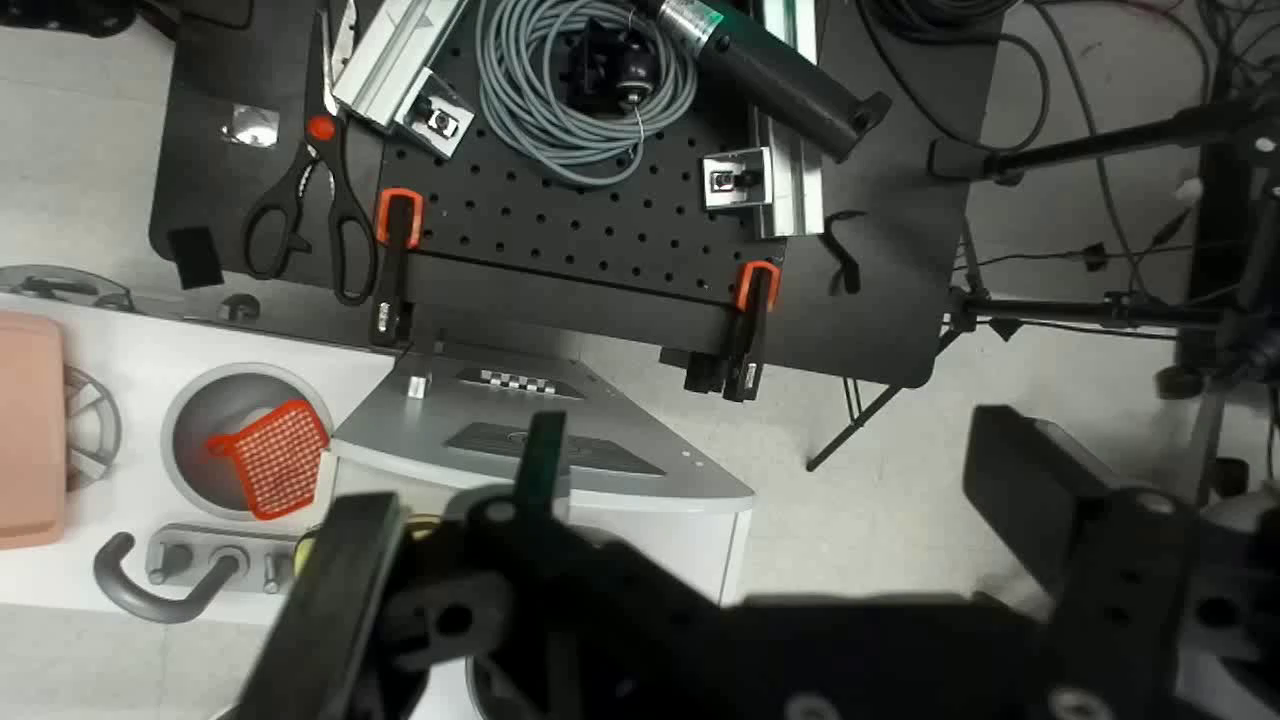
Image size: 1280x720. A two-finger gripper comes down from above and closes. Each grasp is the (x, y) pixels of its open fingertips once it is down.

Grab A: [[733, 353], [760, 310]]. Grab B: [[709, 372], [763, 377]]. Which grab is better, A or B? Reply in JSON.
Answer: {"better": "B", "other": "too_narrow"}

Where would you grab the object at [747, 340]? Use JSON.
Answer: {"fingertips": [[723, 325], [769, 337]]}

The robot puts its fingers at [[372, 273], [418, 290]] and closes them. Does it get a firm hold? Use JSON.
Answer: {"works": true}

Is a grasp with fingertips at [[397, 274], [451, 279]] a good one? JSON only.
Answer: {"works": false, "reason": "finger_hits_object"}

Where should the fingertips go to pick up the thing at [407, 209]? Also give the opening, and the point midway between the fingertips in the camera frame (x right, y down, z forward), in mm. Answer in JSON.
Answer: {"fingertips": [[367, 265], [422, 272]], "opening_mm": 36, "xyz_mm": [-169, -63, 509]}

